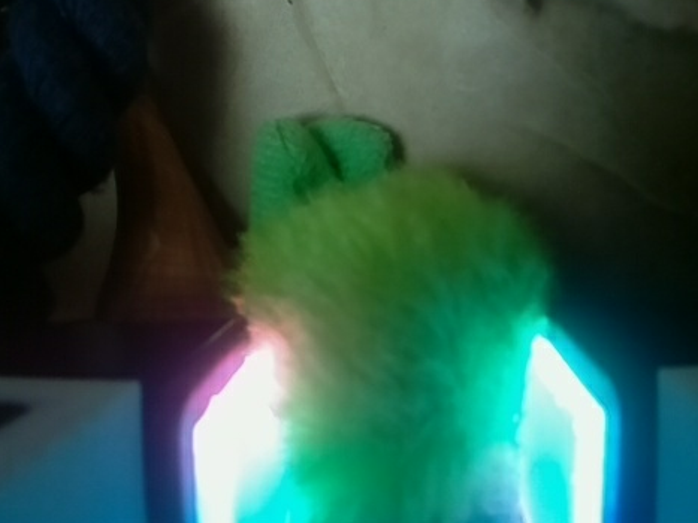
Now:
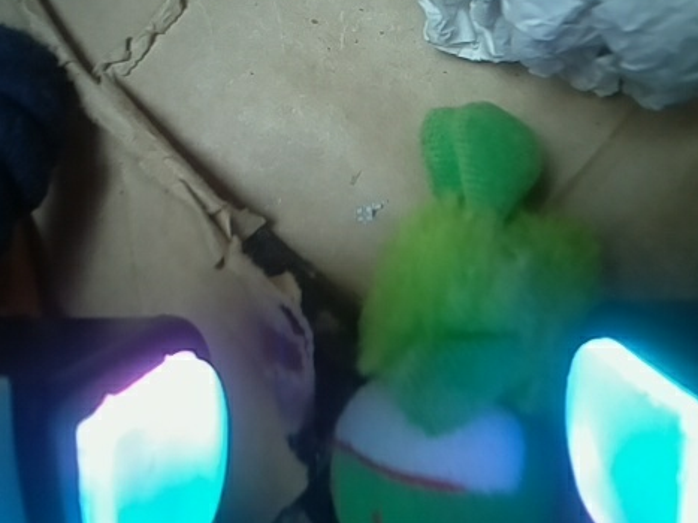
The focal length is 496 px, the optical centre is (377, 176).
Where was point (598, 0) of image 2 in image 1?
out of view
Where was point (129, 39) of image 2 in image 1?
out of view
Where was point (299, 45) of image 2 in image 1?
out of view
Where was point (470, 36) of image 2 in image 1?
out of view
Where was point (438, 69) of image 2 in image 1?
out of view
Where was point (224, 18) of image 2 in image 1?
out of view
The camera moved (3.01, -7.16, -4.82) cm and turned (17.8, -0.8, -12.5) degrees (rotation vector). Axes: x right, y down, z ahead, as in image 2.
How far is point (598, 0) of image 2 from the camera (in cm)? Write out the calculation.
In image 1: out of view, so can't triangulate
Estimated depth ≈ 6.1 cm
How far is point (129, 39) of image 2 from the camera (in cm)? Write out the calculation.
In image 1: out of view, so can't triangulate
Estimated depth ≈ 12.0 cm
